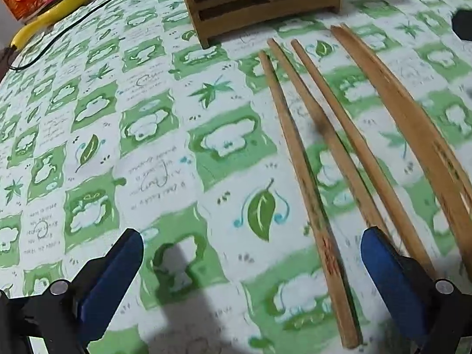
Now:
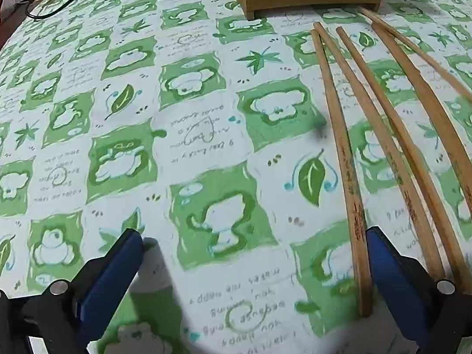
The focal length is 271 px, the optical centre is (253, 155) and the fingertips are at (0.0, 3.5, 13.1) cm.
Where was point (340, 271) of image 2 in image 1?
[293, 305]
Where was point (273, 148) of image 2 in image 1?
[222, 186]
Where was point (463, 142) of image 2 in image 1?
[437, 143]
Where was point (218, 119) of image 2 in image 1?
[171, 161]
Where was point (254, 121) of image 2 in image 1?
[204, 159]
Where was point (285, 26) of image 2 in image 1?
[239, 49]
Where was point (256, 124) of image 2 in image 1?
[206, 162]
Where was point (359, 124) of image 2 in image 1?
[314, 145]
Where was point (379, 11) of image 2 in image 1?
[340, 12]
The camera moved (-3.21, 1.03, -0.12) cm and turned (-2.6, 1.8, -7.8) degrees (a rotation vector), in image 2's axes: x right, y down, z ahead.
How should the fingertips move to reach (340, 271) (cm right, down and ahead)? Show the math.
Match in image 1: (293, 305)
Lens distortion: too large to triangulate
Depth by eye ≈ 10.4 cm
Right of the camera ≈ 3.7 cm
Down from the camera ≈ 4.9 cm
Offset = (right, down, depth) - fingertips = (3.7, 4.9, 10.4) - (0.0, 3.5, 13.1) = (3.7, 1.4, -2.7) cm
Between the fingers? maybe
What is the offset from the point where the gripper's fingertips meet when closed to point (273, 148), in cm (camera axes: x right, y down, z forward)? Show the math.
Match in image 1: (222, 186)
Lens distortion: small
With the camera's turn undone = (222, 186) rotated by (2.6, -1.8, 7.8) degrees = (210, 169)
Parallax in x = 210 - 273 = -63 px
Pixels from centre = 210 - 253 = -43 px
Depth = (focal length * move right - pixels from centre * move ahead) / parallax = (271 * (-3.21) - (-43) * (-0.12)) / (-63) = (-869.91 - 5.16) / (-63) = -875.07 / (-63) = 13.9 cm
Right of the camera = (x - centre x) * depth / focal length = (273 - 253) * 13.9 / 271 = 1.0 cm
Down from the camera = (y - centre y) * depth / focal length = (148 - 155) * 13.9 / 271 = -0.4 cm
Offset = (right, down, depth) - fingertips = (1.0, -0.4, 13.9) - (0.0, 3.5, 13.1) = (1.0, -3.9, 0.8) cm
Between the fingers? no
